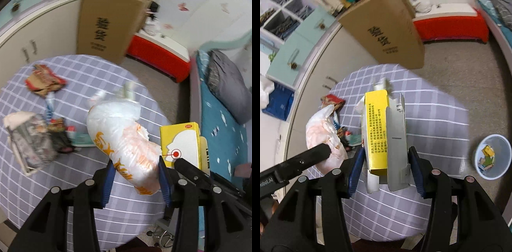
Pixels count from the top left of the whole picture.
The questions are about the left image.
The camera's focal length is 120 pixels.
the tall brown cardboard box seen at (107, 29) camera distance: 68 cm.
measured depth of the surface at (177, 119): 124 cm.
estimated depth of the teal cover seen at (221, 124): 87 cm.
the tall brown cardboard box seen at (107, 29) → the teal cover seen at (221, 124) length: 130 cm.
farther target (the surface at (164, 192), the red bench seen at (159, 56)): The red bench seen at (159, 56).
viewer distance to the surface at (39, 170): 20 cm.
